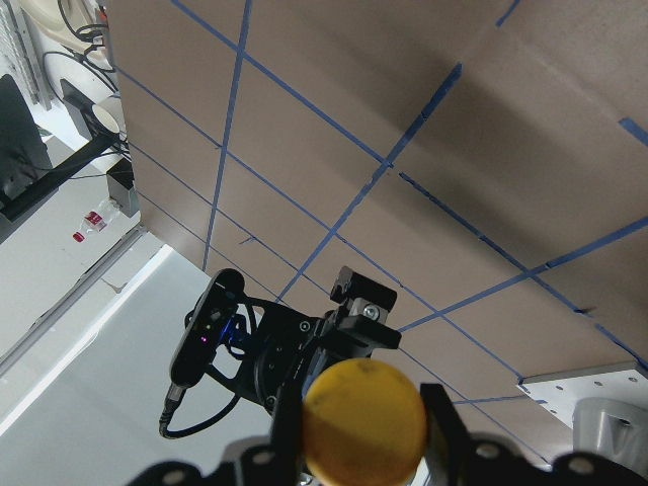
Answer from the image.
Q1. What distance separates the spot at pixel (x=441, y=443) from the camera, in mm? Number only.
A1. 126

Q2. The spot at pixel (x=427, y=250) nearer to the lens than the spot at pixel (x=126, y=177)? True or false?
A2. true

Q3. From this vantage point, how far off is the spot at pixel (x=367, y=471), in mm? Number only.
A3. 134

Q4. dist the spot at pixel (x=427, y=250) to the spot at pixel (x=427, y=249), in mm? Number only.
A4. 3

